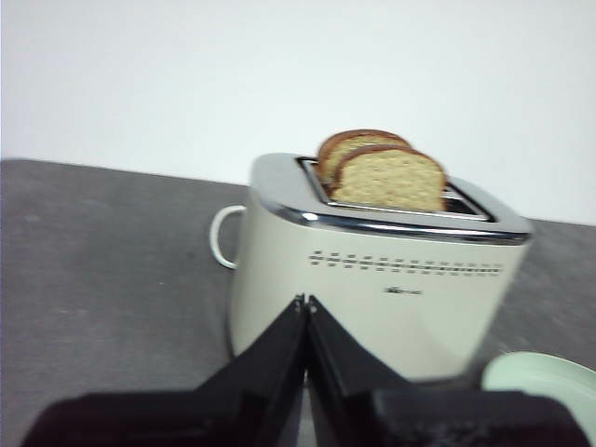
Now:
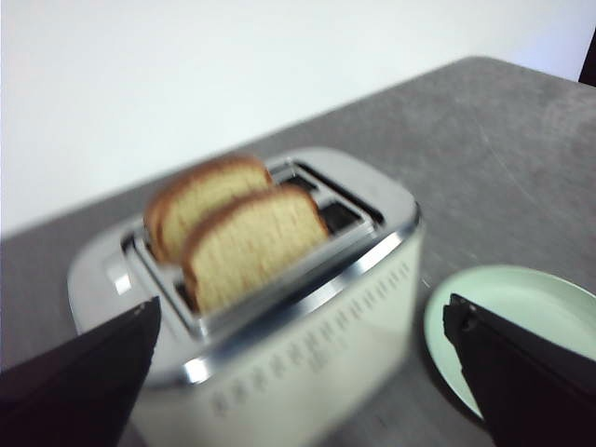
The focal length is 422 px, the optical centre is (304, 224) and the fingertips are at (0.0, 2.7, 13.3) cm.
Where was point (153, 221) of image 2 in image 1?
[324, 148]
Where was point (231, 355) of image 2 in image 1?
[341, 224]
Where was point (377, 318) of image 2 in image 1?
[455, 295]
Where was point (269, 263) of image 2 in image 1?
[391, 200]
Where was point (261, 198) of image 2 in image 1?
[408, 152]
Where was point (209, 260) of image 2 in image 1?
[355, 172]
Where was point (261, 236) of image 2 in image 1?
[396, 178]
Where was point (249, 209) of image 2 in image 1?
[397, 155]
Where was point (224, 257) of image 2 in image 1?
[365, 176]
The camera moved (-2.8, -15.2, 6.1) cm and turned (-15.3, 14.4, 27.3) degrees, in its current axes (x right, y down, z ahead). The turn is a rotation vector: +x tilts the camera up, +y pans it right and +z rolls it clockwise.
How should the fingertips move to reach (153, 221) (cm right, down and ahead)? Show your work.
Same point in image 1: (324, 148)
Lens distortion: small
Corrected for the turn = (324, 148) rotated by (15.3, -14.4, -27.3) degrees = (146, 48)
Shift in y = 48 - 221 = -173 px
Pixels from centre = 48 - 224 = -176 px
Depth = (focal length * move down - pixels from centre * move ahead) / shift = (422 * (-15.2) - (-176) * 6.1) / (-173) = (-6414.4 - (-1073.6)) / (-173) = -5340.8 / (-173) = 30.9 cm
Right of the camera = (x - centre x) * depth / focal length = (153 - 304) * 30.9 / 422 = -11.1 cm
Down from the camera = (y - centre y) * depth / focal length = (221 - 224) * 30.9 / 422 = -0.2 cm
Offset = (right, down, depth) - fingertips = (-11.1, -0.2, 30.9) - (0.0, 2.7, 13.3) = (-11.1, -2.9, 17.6) cm
Between the fingers? no
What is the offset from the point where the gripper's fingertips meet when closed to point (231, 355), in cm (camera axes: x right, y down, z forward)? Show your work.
Same point in image 1: (341, 224)
Lens distortion: small
Corrected for the turn = (341, 224) rotated by (15.3, -14.4, -27.3) degrees = (205, 119)
Shift in y = 119 - 355 = -236 px
Pixels from centre = 119 - 224 = -105 px
Depth = (focal length * move down - pixels from centre * move ahead) / shift = (422 * (-15.2) - (-105) * 6.1) / (-236) = (-6414.4 - (-640.5)) / (-236) = -5773.9 / (-236) = 24.5 cm
Right of the camera = (x - centre x) * depth / focal length = (231 - 304) * 24.5 / 422 = -4.2 cm
Down from the camera = (y - centre y) * depth / focal length = (355 - 224) * 24.5 / 422 = 7.6 cm
Offset = (right, down, depth) - fingertips = (-4.2, 7.6, 24.5) - (0.0, 2.7, 13.3) = (-4.2, 4.9, 11.2) cm
Between the fingers? no
